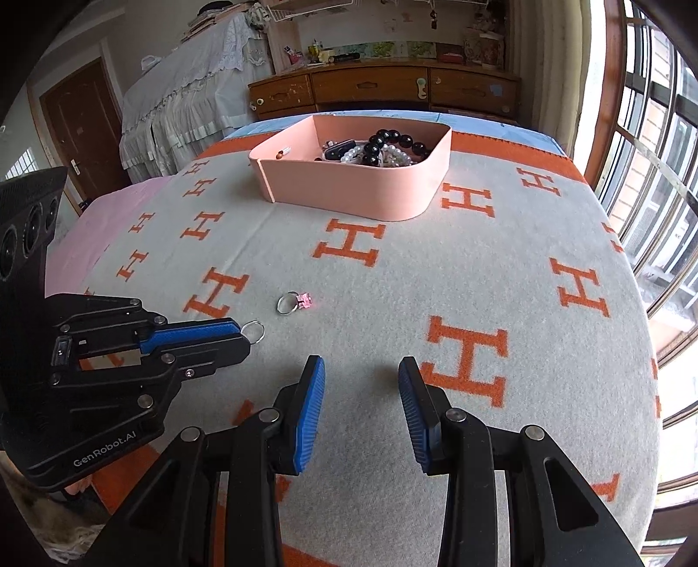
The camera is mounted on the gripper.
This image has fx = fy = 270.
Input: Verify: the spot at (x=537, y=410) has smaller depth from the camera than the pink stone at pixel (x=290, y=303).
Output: Yep
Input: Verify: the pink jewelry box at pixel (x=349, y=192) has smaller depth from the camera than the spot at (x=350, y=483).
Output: Nope
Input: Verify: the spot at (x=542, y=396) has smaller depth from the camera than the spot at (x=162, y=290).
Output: Yep
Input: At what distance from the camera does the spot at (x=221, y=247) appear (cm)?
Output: 20.6 centimeters
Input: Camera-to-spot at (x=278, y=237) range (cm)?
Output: 19.9 centimeters
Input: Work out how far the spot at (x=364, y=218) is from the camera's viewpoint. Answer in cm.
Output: 19.9 centimeters
